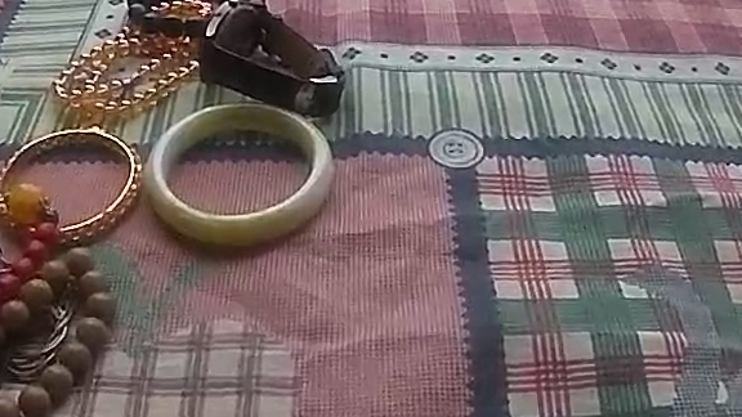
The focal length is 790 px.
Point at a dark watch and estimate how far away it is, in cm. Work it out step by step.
Pixel: (254, 53)
Edges: (205, 33), (341, 80)
Apparent span = sqrt((341 - 205)^2 + (80 - 33)^2) = 144 px
True span ≈ 6.6 cm
Depth = focal length * true span / apparent span = 790 * 6.6 / 144 = 36.2 cm
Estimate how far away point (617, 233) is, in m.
0.303
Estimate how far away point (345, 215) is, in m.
0.316
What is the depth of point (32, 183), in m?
0.341
